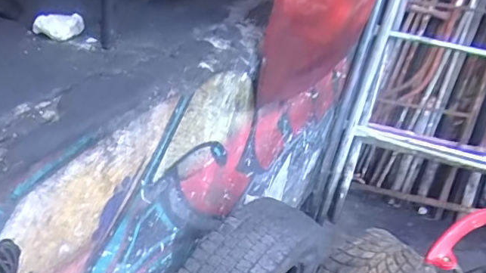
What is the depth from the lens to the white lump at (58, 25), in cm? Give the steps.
Edges: (31, 28), (84, 26)
Real size across the view ~ 11.2 cm
Size in the image = sqrt((84 - 31)**2 + (28 - 26)**2) = 53 px
Focal length ~ 460 px
Depth = focal length * real size / size in the image = 460 * 11.2 / 53 = 97.2 cm
